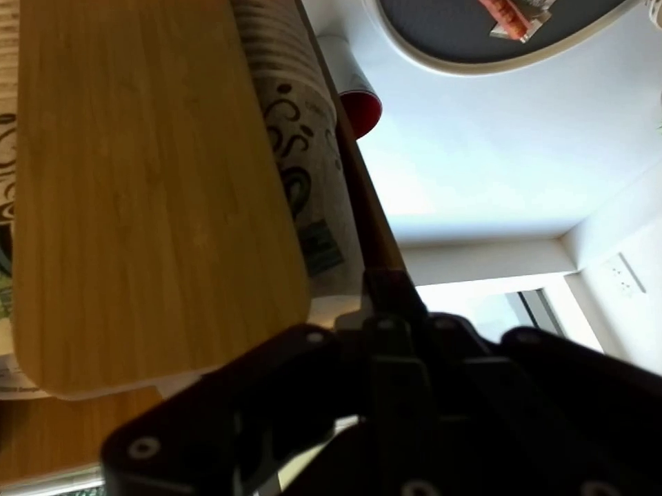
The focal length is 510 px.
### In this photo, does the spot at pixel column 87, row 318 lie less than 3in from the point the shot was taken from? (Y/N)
N

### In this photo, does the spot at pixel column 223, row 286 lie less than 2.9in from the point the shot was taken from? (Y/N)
N

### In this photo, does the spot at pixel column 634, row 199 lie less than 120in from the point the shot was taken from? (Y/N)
Y

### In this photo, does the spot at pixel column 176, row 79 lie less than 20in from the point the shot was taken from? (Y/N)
Y

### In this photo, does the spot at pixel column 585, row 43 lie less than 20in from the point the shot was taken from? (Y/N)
N

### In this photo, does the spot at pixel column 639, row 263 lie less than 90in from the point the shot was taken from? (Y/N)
Y

